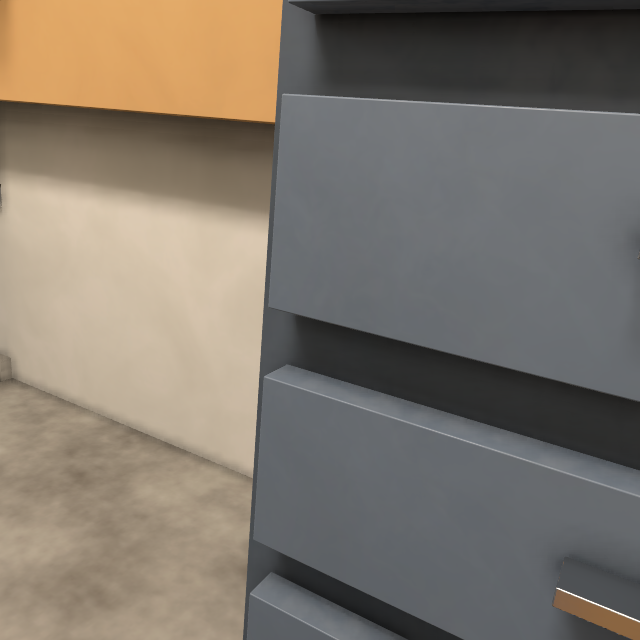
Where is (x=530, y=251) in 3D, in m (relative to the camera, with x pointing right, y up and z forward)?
(0.177, 0.058, 0.501)

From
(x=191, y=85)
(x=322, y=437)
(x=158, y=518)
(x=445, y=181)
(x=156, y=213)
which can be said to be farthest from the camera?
(x=156, y=213)

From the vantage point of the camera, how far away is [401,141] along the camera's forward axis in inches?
21.11

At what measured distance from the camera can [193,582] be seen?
4.192 feet

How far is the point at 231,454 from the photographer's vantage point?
5.569 ft

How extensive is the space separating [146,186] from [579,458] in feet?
4.57

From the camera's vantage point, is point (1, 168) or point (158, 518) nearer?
point (158, 518)

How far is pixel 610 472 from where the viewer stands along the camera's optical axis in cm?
53.3

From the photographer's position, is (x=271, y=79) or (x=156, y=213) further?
(x=156, y=213)

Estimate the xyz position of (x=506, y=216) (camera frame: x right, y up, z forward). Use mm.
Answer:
(158, 88, 505)

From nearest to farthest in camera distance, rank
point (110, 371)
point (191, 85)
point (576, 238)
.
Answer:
1. point (576, 238)
2. point (191, 85)
3. point (110, 371)

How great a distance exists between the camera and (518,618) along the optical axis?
0.58 metres

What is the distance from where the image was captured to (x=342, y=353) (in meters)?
0.67

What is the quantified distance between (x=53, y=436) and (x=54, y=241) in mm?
605

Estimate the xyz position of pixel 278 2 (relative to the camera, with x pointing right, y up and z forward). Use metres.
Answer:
(-0.078, 0.596, 1.121)

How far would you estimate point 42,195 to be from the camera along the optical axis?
1.86 meters

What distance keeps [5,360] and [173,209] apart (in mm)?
991

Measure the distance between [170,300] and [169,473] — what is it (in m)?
0.48

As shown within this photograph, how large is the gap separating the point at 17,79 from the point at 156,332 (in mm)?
747

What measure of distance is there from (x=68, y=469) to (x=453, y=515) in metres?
1.35

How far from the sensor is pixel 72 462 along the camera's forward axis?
5.498ft

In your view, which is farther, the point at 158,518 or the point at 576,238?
the point at 158,518

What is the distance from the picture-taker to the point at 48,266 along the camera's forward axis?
192.4 cm
